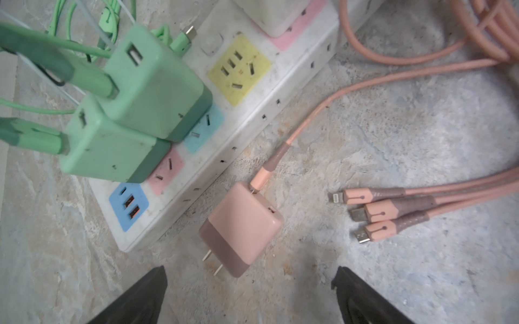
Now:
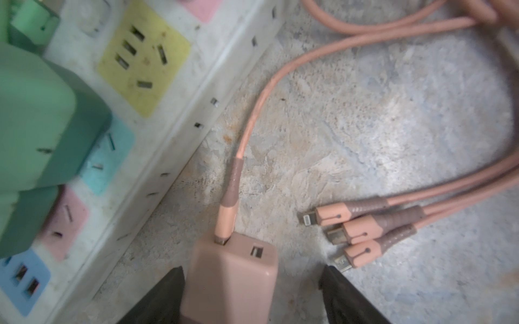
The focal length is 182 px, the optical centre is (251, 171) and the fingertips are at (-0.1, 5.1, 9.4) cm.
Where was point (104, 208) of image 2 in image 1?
[195, 162]
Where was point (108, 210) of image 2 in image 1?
[197, 164]
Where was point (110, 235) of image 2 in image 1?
[193, 182]
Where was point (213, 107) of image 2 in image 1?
[276, 106]
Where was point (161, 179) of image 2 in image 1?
[231, 151]
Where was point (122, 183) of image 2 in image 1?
[210, 147]
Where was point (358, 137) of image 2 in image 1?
[384, 140]
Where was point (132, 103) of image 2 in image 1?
[226, 96]
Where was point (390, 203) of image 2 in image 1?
[407, 192]
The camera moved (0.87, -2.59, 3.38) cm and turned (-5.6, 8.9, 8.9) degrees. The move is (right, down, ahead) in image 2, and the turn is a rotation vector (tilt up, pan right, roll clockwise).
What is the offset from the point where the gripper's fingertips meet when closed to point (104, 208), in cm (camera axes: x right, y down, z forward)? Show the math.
Same point in image 1: (195, 162)
Lens distortion: small
Corrected for the turn = (195, 162) rotated by (5.6, -8.9, -8.9) degrees = (160, 155)
Disparity in x = 160 − 104 = 56 px
Pixels from centre = 160 − 251 = -91 px
Depth = (focal length × move right − pixels from centre × move ahead) ÷ disparity = (182 × 0.87 − (-91) × 3.38) ÷ 56 = (158.34 − (-307.58)) ÷ 56 = 465.92 ÷ 56 = 8.3 cm
Right of the camera = (x − centre x) × depth ÷ focal length = (104 − 251) × 8.3 ÷ 182 = -6.7 cm
Down from the camera = (y − centre y) × depth ÷ focal length = (208 − 171) × 8.3 ÷ 182 = 1.7 cm
Offset = (right, down, depth) − fingertips = (-6.7, 1.7, 8.3) − (-0.1, 5.1, 9.4) = (-6.6, -3.4, -1.1) cm
Between the fingers? no
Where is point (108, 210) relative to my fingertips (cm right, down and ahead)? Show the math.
Same point in image 1: (197, 164)
Lens distortion: small
Corrected for the turn = (197, 164) rotated by (5.6, -8.9, -8.9) degrees = (162, 156)
Disparity in x = 162 − 108 = 54 px
Pixels from centre = 162 − 251 = -89 px
Depth = (focal length × move right − pixels from centre × move ahead) ÷ disparity = (182 × 0.87 − (-89) × 3.38) ÷ 54 = (158.34 − (-300.82)) ÷ 54 = 459.16 ÷ 54 = 8.5 cm
Right of the camera = (x − centre x) × depth ÷ focal length = (108 − 251) × 8.5 ÷ 182 = -6.7 cm
Down from the camera = (y − centre y) × depth ÷ focal length = (210 − 171) × 8.5 ÷ 182 = 1.8 cm
Offset = (right, down, depth) − fingertips = (-6.7, 1.8, 8.5) − (-0.1, 5.1, 9.4) = (-6.6, -3.3, -0.9) cm
Between the fingers? no
